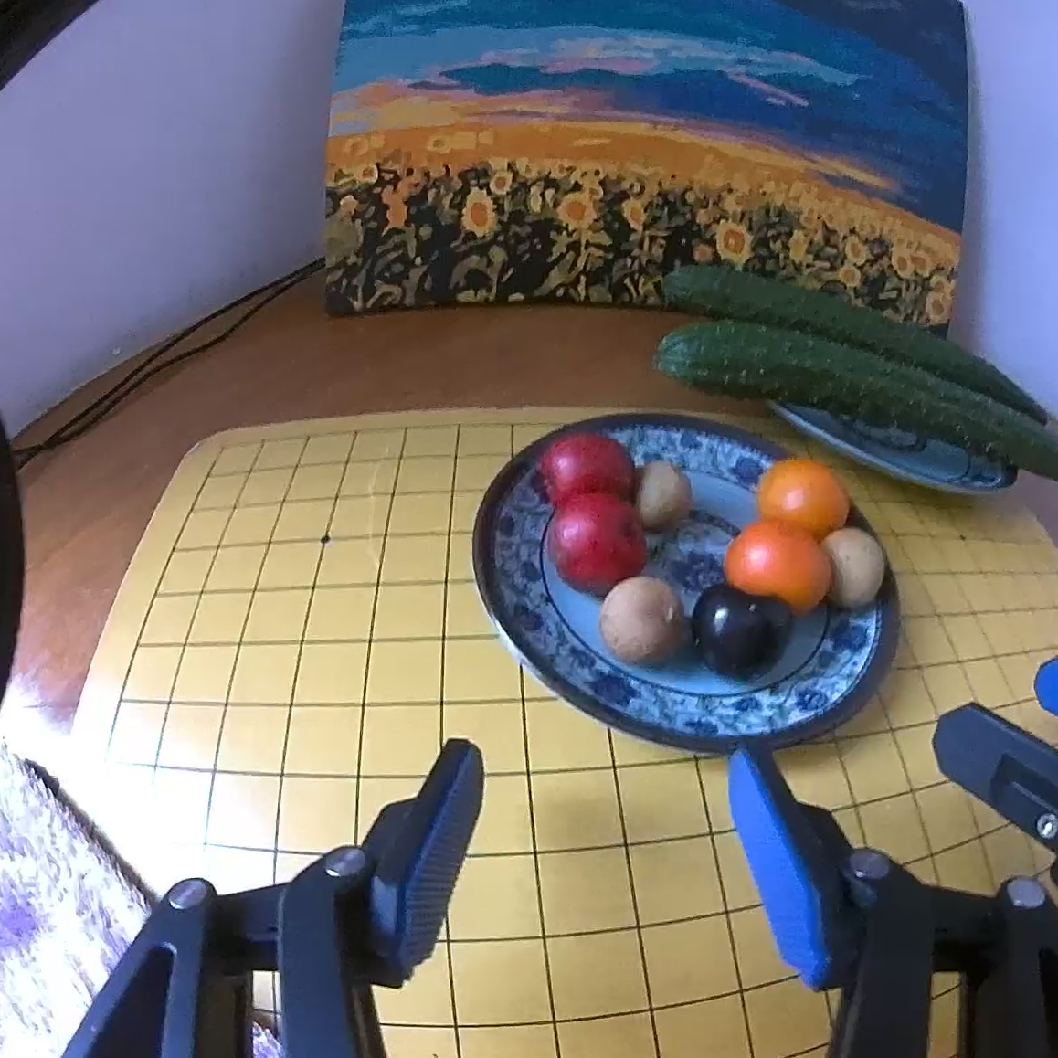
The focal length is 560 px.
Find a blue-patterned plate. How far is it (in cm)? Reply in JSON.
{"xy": [809, 707], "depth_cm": 15.6}
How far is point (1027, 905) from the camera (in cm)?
5.5
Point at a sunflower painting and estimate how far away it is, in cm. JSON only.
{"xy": [644, 150], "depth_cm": 27.5}
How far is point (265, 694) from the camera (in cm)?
14.7
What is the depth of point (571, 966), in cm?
11.6
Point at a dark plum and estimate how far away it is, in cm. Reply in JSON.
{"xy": [740, 627], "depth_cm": 15.1}
